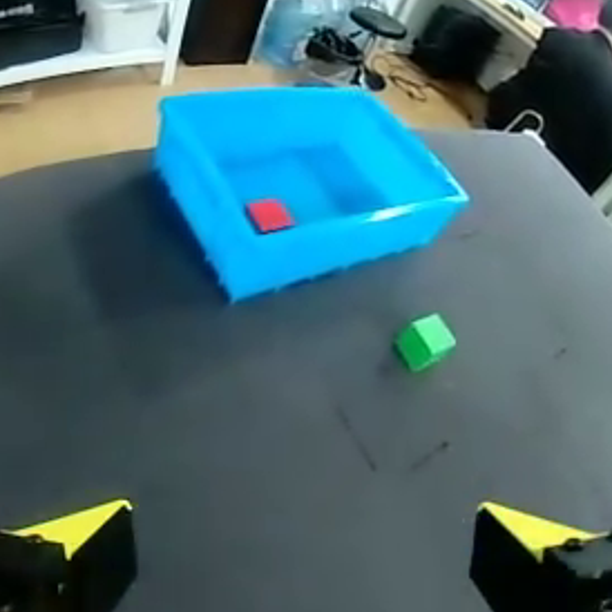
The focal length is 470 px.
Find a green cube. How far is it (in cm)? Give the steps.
Pixel: (423, 338)
Edges: (400, 354), (450, 329)
Size in the image = √((450 − 400)² + (354 − 329)²) = 56 px
True size ≈ 4.3 cm
Distance from the camera = focal length × true size ÷ size in the image = 470 × 4.3 ÷ 56 = 36.1 cm
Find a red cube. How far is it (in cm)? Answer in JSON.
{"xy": [271, 215], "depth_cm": 34.6}
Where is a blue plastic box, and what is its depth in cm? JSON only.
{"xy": [318, 257], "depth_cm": 34.2}
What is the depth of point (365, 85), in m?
2.117
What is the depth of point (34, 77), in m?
1.282
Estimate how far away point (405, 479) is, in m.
0.306
